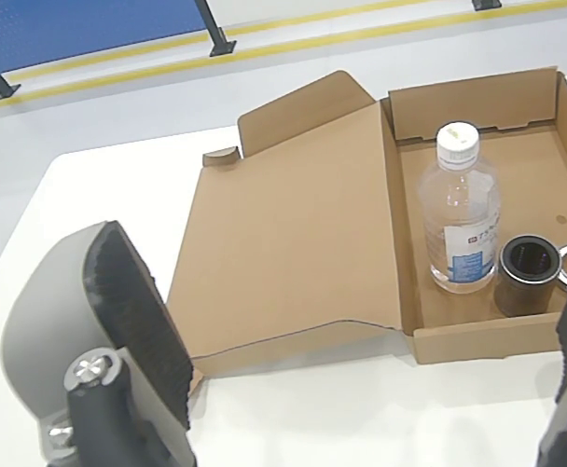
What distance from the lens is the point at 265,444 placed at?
403 millimetres

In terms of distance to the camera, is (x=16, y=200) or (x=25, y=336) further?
(x=16, y=200)

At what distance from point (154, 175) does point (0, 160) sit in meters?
2.281

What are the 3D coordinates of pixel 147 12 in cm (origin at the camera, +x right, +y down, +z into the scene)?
(-75.8, -123.9, 260.0)

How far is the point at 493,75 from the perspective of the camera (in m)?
0.491

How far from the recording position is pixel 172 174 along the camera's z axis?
67.4 centimetres

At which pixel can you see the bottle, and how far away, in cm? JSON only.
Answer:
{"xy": [460, 207], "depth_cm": 32.7}

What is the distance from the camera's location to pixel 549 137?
0.499 m

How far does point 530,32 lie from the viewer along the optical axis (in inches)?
75.45

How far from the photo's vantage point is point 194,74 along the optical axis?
2.533 m

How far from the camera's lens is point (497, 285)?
38.1 cm

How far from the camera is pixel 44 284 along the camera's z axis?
0.109 metres

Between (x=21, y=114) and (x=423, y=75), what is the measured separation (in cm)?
233.1

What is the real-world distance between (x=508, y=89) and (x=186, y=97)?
2130 mm

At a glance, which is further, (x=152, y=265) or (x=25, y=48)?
(x=25, y=48)

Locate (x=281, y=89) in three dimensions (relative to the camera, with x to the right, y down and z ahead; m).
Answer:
(-0.010, -0.699, 2.195)

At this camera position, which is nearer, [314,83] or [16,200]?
[314,83]

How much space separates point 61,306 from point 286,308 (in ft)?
1.100
